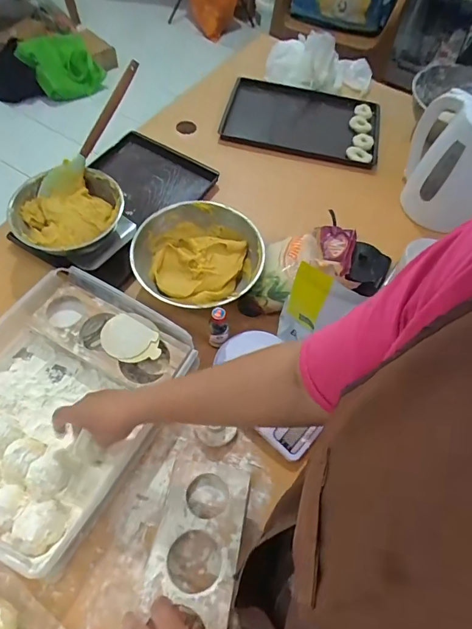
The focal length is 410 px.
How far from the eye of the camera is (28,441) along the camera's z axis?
22.72 inches

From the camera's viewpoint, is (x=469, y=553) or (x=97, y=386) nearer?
(x=469, y=553)

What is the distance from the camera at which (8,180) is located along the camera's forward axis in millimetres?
1836

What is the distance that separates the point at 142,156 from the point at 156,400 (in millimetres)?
614

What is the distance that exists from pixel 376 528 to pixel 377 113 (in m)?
1.159

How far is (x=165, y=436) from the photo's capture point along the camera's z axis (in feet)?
2.005

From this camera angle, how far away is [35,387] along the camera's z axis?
63.3 cm

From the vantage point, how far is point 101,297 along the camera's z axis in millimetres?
697

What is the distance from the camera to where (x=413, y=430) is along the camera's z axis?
8.52 inches

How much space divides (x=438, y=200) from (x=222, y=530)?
75.5 cm

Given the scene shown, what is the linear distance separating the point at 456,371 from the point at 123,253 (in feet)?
2.284

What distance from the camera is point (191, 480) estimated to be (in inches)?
22.79

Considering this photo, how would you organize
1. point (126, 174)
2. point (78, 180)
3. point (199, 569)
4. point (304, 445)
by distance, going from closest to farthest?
point (199, 569) < point (304, 445) < point (78, 180) < point (126, 174)

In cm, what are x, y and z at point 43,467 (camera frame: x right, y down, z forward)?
(-25.3, 20.1, 54.2)

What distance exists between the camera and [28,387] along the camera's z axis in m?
0.633

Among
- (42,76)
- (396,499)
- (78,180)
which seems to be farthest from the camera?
(42,76)

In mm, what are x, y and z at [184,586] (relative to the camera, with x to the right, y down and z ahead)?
(-64, 342, 517)

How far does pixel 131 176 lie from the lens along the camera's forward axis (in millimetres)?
879

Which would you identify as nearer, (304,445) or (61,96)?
(304,445)

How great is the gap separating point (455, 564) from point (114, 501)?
49.1 cm

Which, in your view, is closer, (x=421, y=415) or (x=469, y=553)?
(x=469, y=553)

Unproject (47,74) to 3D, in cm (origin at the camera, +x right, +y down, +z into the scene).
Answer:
(-97.9, -124.7, 214.2)

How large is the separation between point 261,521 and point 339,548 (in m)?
0.368
